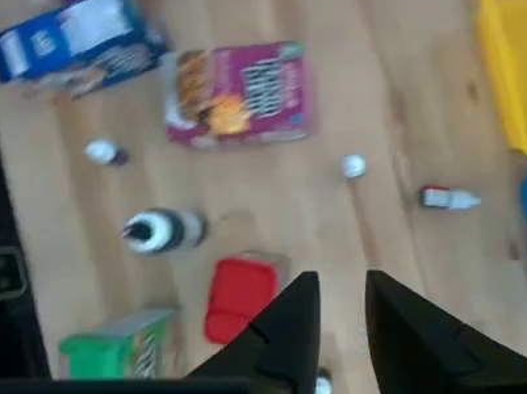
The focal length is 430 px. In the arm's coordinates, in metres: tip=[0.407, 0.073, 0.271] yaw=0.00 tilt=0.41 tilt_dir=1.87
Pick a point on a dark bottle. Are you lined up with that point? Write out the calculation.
Dark bottle: at (162, 230)
Going straight down, the gripper lands at: (360, 256)
Error right in the image ≈ -0.139 m
Error up in the image ≈ 0.020 m
Image right, in the arm's axes = (cos(yaw), sin(yaw)) = (cos(0.00), sin(0.00)) = (1.000, 0.000)
Image up, in the arm's axes = (-sin(yaw), cos(yaw)) = (0.000, 1.000)
Move = error right · image right + error up · image up = -0.139 · (1.000, 0.000) + 0.020 · (0.000, 1.000) = (-0.139, 0.020) m
Goal = tip + move = (0.407, 0.073) + (-0.139, 0.020) = (0.268, 0.093) m
Length of the move = √((-0.139)² + 0.020²) = 0.140 m
Lined up (within 0.02 m)? 0.140 ≥ 0.02, so no
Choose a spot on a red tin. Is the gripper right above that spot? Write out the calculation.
Red tin: at (242, 300)
Going straight down, the gripper lands at: (360, 256)
Error right in the image ≈ -0.084 m
Error up in the image ≈ -0.030 m
Image right, in the arm's axes = (cos(yaw), sin(yaw)) = (cos(0.00), sin(0.00)) = (1.000, 0.000)
Image up, in the arm's axes = (-sin(yaw), cos(yaw)) = (0.000, 1.000)
Move = error right · image right + error up · image up = -0.084 · (1.000, 0.000) + (-0.030) · (0.000, 1.000) = (-0.084, -0.030) m
Goal = tip + move = (0.407, 0.073) + (-0.084, -0.030) = (0.323, 0.043) m
Length of the move = √((-0.084)² + (-0.030)²) = 0.089 m
Lined up (within 0.02 m)? 0.089 ≥ 0.02, so no
